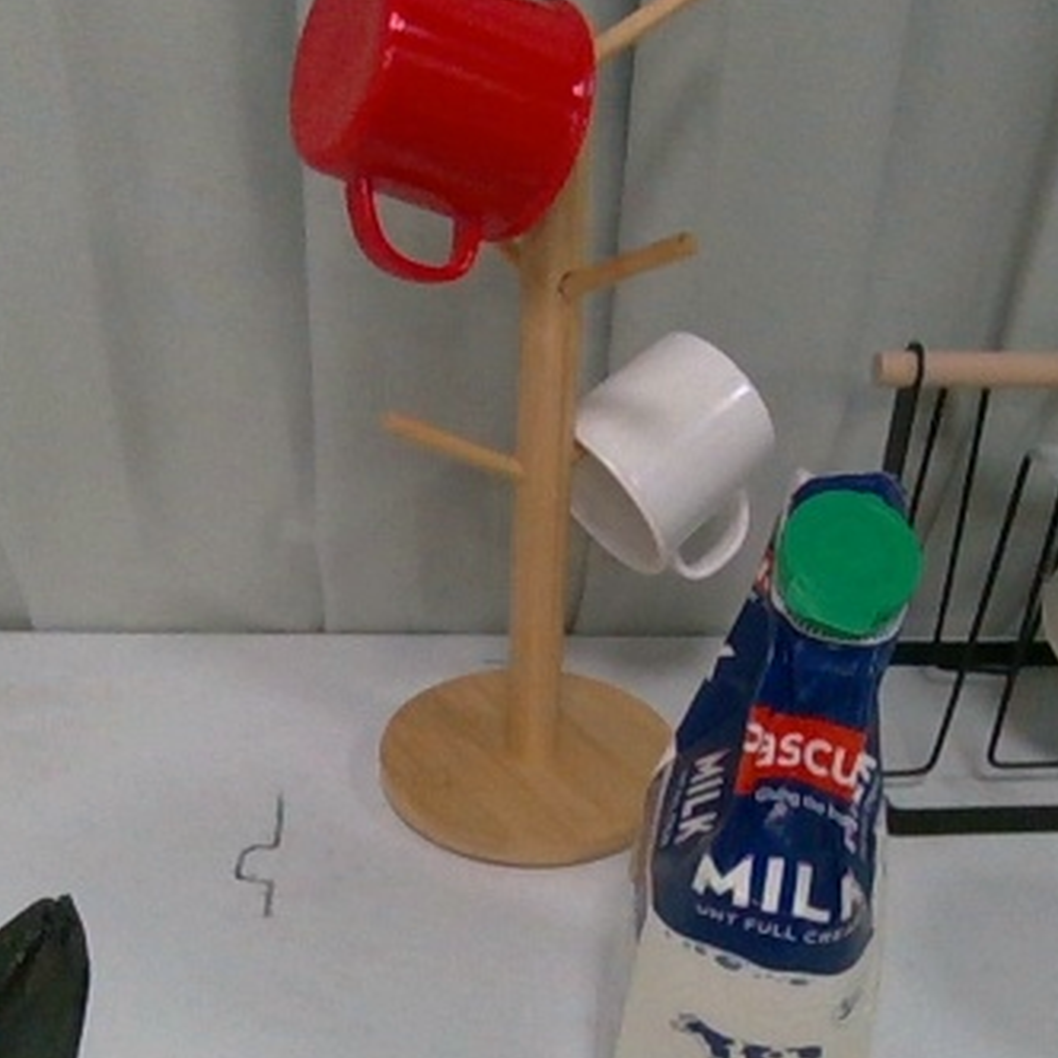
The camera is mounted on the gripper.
Is it a mistake to think the cup at (677, 431) is larger in real life than the green cap at (846, 559)?
[A] no
[B] yes
Answer: [A]
Which one would leave more free room on a small plate if set down on it, the cup at (677, 431) or the green cap at (846, 559)?
[A] the cup
[B] the green cap
Answer: [B]
